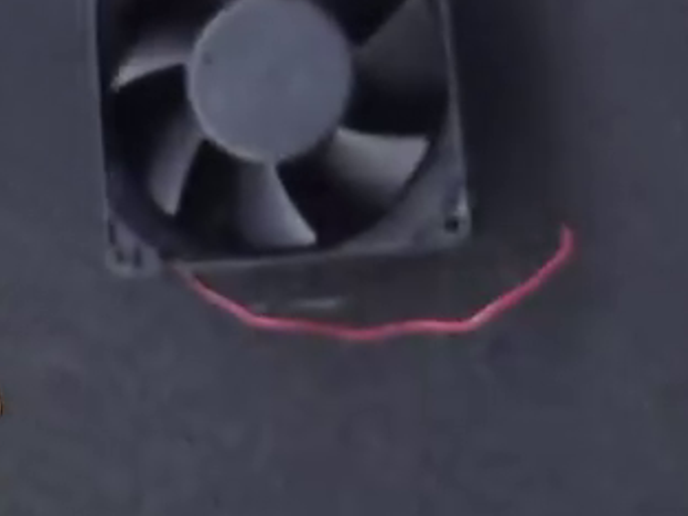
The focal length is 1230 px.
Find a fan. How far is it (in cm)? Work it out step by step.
Location: (281, 80)
Endpoints: (101, 93), (451, 62)
Span in pixels = sqrt((451 - 101)**2 + (93 - 62)**2) = 351 px
Physical span ~ 9.0 cm
Depth = focal length * physical span / span in pixels = 1230 * 9.0 / 351 = 31.5 cm
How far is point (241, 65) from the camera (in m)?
0.301
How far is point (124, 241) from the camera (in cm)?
30.2
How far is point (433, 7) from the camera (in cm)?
30.6
